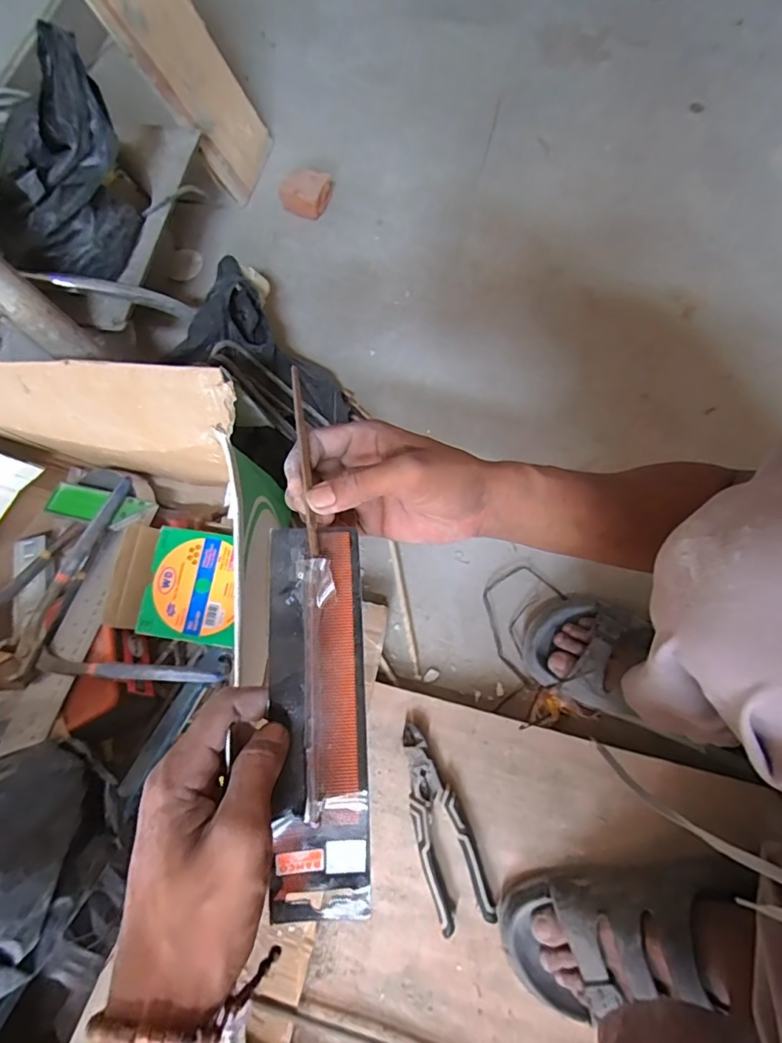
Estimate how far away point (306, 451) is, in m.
0.299
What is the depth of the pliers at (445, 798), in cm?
52.1
